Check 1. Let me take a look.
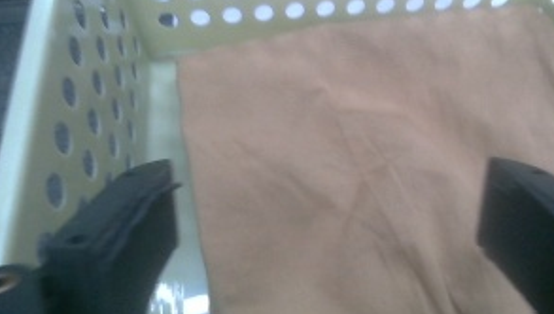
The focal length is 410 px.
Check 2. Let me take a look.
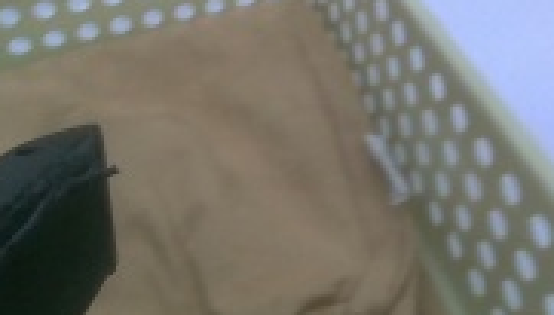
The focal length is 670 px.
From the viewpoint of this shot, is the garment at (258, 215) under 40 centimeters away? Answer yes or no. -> Yes.
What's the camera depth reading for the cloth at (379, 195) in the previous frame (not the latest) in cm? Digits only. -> 15.1
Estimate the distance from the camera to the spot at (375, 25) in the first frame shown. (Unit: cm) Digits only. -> 19.8
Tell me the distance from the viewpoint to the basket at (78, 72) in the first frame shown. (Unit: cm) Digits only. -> 12.4
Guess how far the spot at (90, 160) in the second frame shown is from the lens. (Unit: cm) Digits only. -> 9.2
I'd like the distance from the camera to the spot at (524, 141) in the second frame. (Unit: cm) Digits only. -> 17.4
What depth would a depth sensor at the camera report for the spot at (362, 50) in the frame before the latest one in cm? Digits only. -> 19.0
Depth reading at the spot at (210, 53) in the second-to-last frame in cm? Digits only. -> 18.1
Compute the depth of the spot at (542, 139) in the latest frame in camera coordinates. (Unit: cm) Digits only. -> 28.8
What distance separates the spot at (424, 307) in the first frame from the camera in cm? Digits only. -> 13.2
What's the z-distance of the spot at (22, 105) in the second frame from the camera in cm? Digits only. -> 28.0
